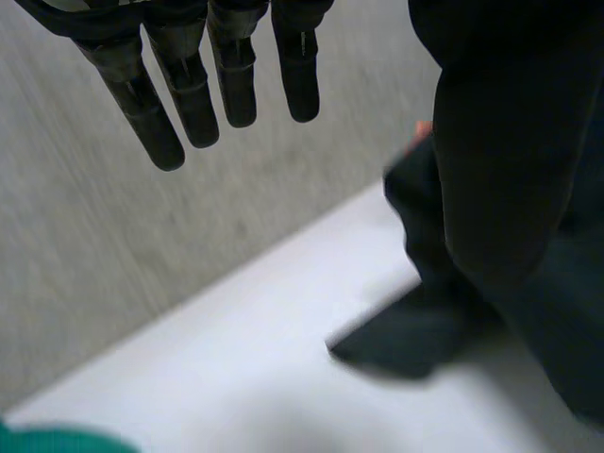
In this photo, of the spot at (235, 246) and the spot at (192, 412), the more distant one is the spot at (235, 246).
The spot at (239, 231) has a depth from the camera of 745mm.
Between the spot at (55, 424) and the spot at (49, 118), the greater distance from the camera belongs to the spot at (49, 118).
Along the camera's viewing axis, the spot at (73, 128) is 588mm out.
